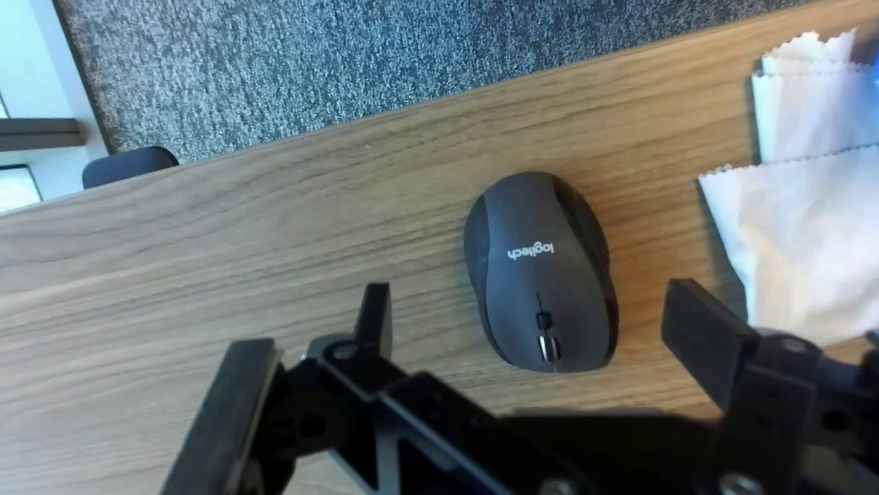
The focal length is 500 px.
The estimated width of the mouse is 6.2 cm.
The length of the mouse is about 9.9 cm.
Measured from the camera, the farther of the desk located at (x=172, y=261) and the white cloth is the desk.
